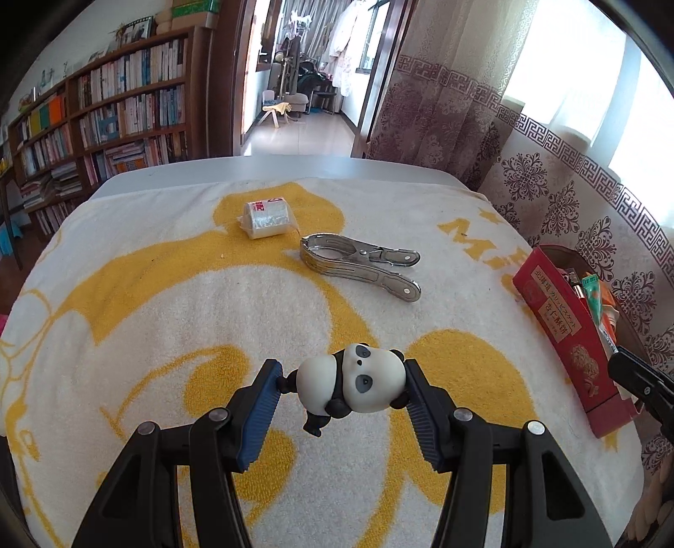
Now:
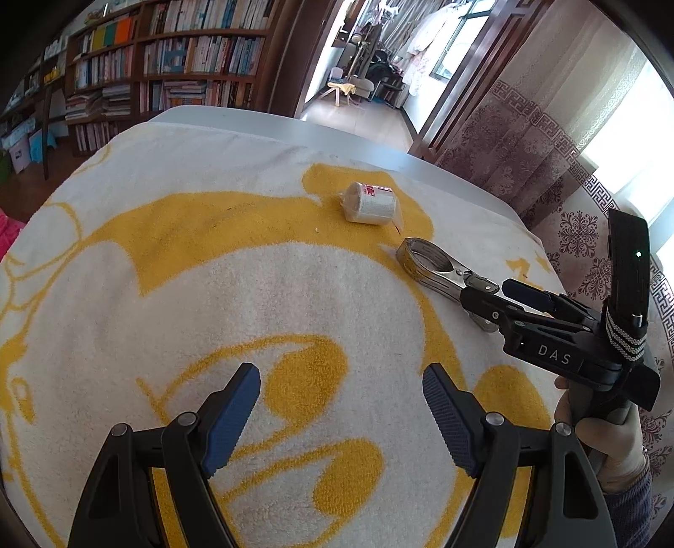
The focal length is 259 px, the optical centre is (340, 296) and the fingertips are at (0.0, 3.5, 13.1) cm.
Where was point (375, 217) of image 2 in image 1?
[271, 228]
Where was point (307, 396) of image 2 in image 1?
[217, 397]
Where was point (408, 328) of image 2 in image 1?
[312, 320]
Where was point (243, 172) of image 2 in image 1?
[163, 224]
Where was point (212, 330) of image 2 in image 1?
[143, 359]
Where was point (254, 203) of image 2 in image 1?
[172, 249]
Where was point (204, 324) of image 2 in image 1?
[138, 355]
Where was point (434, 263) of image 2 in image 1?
[342, 252]
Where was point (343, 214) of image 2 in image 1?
[246, 234]
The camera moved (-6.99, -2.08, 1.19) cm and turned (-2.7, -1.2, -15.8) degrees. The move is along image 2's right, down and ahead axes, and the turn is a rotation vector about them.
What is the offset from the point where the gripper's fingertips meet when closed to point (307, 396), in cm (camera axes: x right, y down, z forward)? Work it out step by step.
In image 1: (217, 397)
Lens distortion: too large to triangulate
Depth by eye ≈ 13.3 cm
Right of the camera ≈ -1.8 cm
Down from the camera ≈ 5.4 cm
Offset = (right, down, depth) − fingertips = (-1.8, 5.4, 13.3) − (0.0, 3.5, 13.1) = (-1.8, 1.9, 0.2) cm
Between the fingers? no
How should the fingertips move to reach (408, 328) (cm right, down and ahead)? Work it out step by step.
In image 1: (312, 320)
Lens distortion: small
With the camera's turn undone = (312, 320) rotated by (2.7, 1.2, 15.8) degrees = (314, 300)
Shift in x = 314 − 408 = -94 px
Pixels from centre = 314 − 340 = -26 px
Depth = (focal length × move right − pixels from centre × move ahead) ÷ shift = (259 × (-6.99) − (-26) × 1.19) ÷ (-94) = (-1810.41 − (-30.94)) ÷ (-94) = -1779.47 ÷ (-94) = 18.9 cm
Right of the camera ≈ 5.1 cm
Down from the camera ≈ 2.4 cm
Offset = (right, down, depth) − fingertips = (5.1, 2.4, 18.9) − (0.0, 3.5, 13.1) = (5.1, -1.1, 5.8) cm
Between the fingers? no
